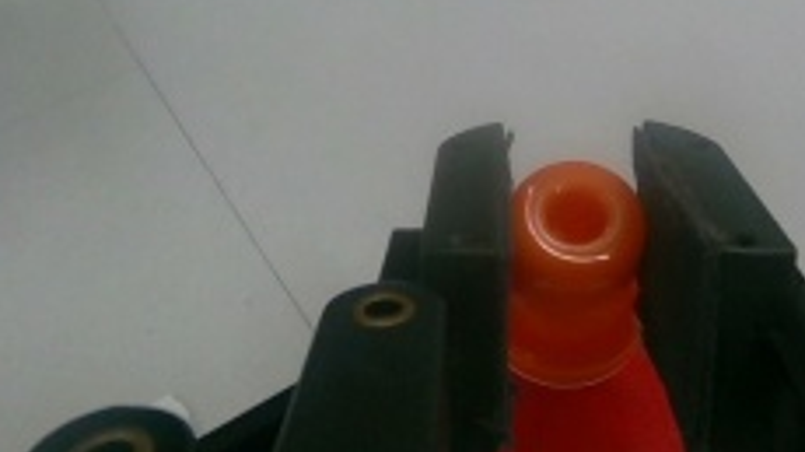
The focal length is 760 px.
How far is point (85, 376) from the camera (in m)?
0.15
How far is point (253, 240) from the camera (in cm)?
17.6
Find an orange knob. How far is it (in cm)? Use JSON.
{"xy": [575, 208], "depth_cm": 9.6}
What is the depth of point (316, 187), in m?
0.19
